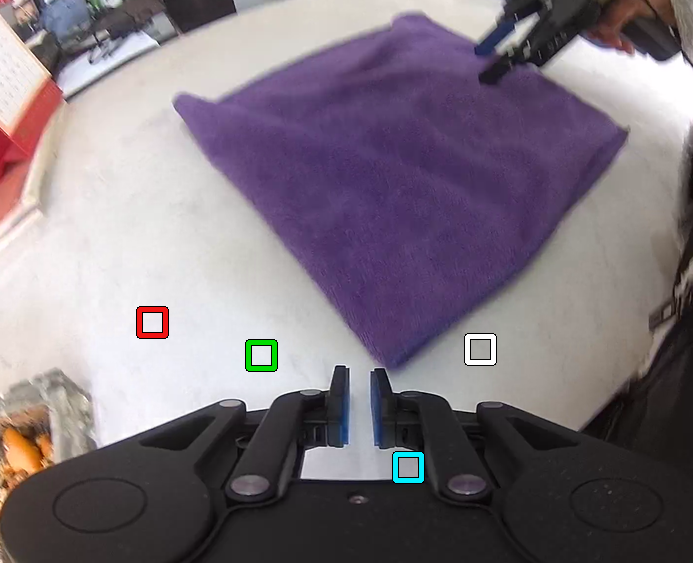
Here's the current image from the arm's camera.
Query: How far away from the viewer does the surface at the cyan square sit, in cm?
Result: roughly 16 centimeters
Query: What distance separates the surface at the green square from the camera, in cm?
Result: roughly 19 centimeters
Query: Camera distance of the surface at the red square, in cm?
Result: roughly 21 centimeters
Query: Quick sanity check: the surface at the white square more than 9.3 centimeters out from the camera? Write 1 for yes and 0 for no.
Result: 1
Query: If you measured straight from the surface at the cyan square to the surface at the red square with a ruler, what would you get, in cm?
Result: roughly 17 centimeters
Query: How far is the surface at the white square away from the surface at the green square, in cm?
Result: roughly 12 centimeters
